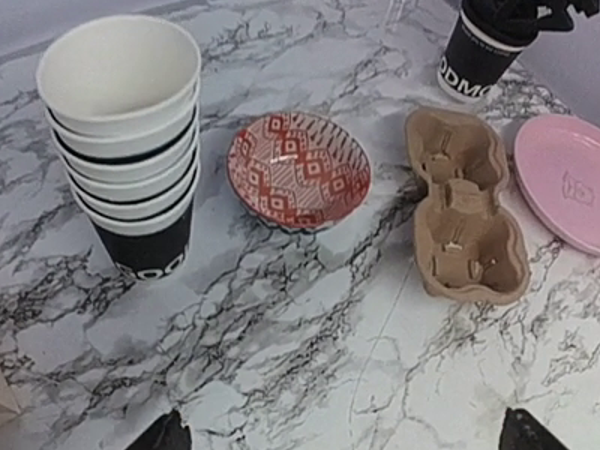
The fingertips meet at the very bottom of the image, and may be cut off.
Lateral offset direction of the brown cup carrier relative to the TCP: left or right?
right
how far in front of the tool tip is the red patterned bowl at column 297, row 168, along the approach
approximately 36.0 centimetres
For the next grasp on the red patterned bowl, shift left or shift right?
left
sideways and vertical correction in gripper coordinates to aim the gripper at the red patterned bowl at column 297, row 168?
4.0 centimetres left, then 9.7 centimetres down
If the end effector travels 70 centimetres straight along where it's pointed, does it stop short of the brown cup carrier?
no
